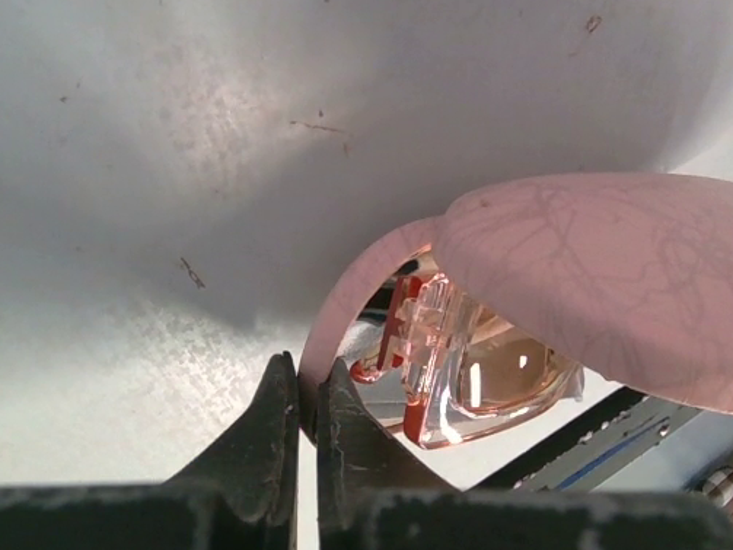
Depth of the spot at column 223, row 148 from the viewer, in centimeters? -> I'd estimate 11.2 cm.
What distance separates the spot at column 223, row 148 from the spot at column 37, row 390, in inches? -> I get 2.5 in.
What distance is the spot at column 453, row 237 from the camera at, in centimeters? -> It's 10.3 cm away.
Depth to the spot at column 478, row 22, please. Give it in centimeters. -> Approximately 12.7 cm.
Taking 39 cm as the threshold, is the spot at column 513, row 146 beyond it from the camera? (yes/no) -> No
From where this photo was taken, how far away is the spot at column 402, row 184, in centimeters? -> The depth is 14.6 cm.
